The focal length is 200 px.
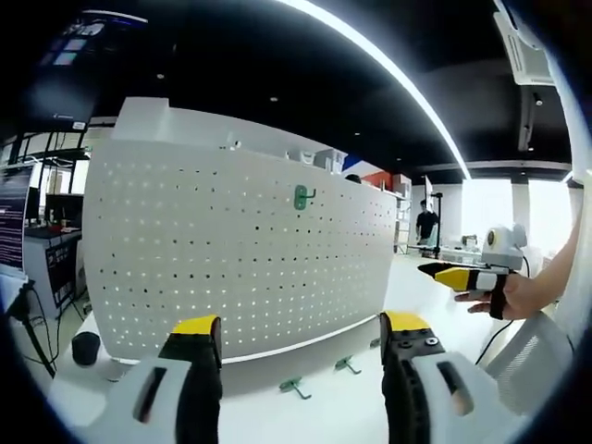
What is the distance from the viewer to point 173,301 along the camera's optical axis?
238 mm

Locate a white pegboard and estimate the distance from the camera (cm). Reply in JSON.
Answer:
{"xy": [240, 250], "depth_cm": 29.6}

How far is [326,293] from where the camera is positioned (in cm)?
40.4

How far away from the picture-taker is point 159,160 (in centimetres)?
21.4

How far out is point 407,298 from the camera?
2.191ft

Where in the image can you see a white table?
(314,412)

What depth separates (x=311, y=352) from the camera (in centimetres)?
35.2

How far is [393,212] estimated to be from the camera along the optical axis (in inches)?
20.90

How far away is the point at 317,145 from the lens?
3.373 metres

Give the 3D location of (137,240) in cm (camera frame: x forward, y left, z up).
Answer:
(20.6, 22.7, -2.0)

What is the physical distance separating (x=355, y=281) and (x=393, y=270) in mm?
878

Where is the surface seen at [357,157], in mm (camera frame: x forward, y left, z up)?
(3971, -1281, 1493)

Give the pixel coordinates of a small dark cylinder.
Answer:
(85, 348)

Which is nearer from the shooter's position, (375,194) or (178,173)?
(178,173)

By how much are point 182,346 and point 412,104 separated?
3259mm

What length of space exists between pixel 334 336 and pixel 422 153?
442.6 centimetres

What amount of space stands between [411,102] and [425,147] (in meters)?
1.524

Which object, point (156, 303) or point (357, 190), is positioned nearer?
point (156, 303)

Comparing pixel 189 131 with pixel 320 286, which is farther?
pixel 189 131

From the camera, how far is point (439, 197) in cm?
181.9
